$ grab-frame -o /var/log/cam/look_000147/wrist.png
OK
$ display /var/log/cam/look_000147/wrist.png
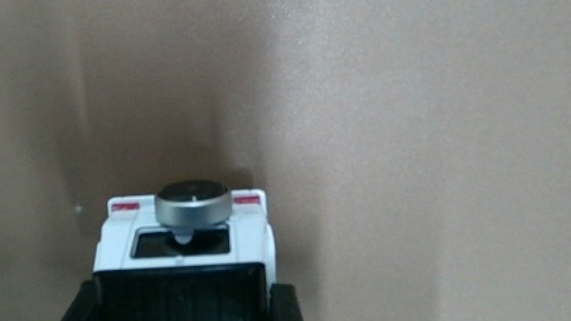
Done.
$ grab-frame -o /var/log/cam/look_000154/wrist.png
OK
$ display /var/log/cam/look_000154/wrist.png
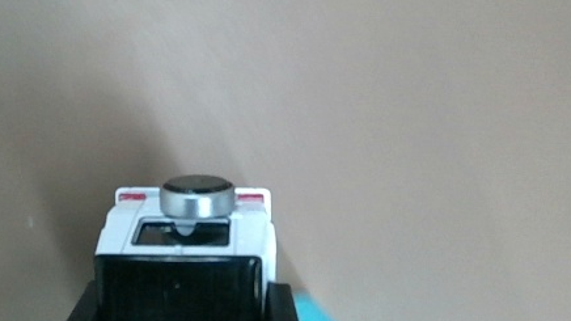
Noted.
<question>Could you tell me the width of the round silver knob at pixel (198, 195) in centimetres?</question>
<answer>2.3</answer>
